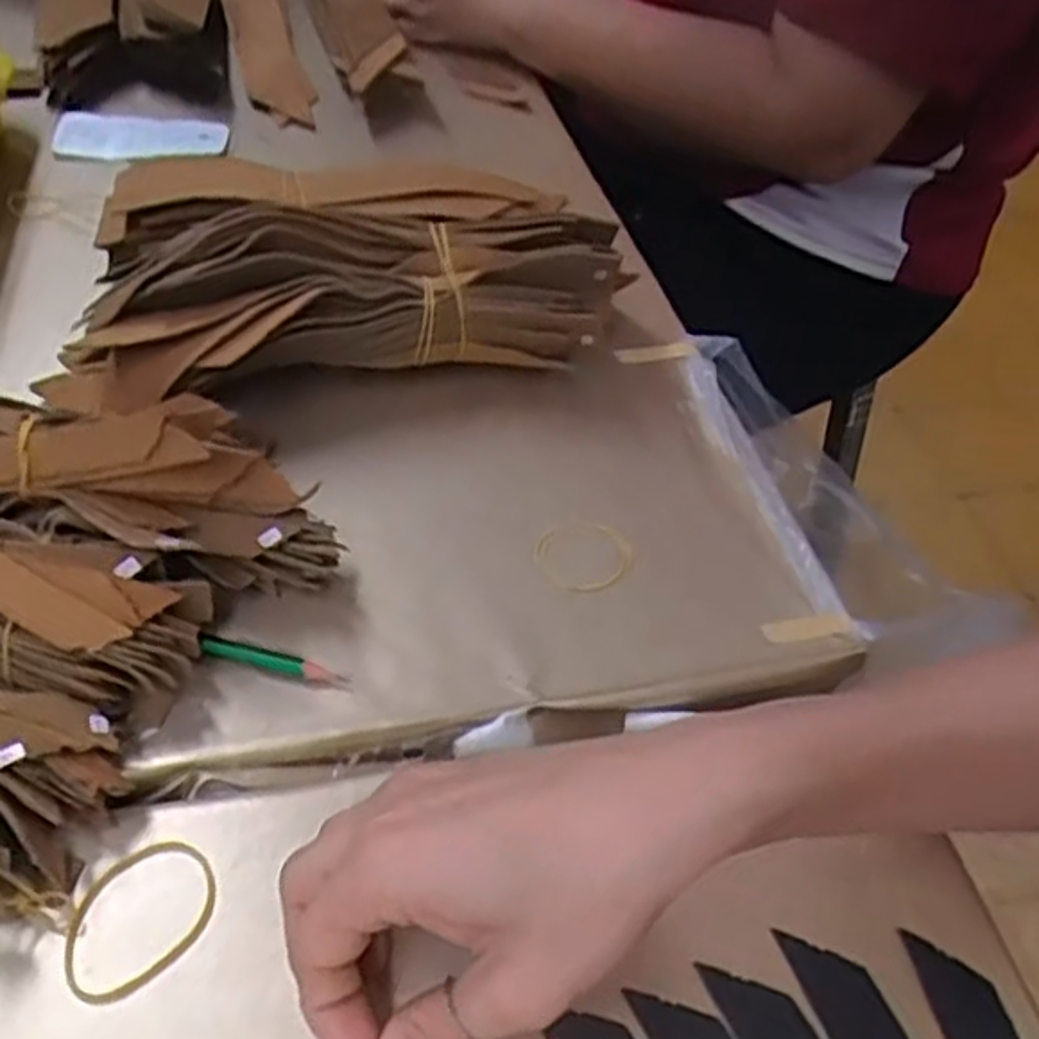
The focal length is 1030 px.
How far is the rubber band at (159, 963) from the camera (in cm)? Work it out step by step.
Edge pixels: (65, 981), (208, 858)
Real span ≈ 5.9 cm
Span in pixels = sqrt((208 - 65)^2 + (981 - 858)^2) = 189 px
Distance from the camera = focal length * real span / span in pixels = 1030 * 5.9 / 189 = 32.2 cm
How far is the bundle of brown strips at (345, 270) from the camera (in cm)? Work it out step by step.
Edge pixels: (76, 333), (637, 277)
Real span ≈ 27.0 cm
Span in pixels = sqrt((637 - 76)^2 + (333 - 277)^2) = 564 px
Distance from the camera = focal length * real span / span in pixels = 1030 * 27.0 / 564 = 49.3 cm
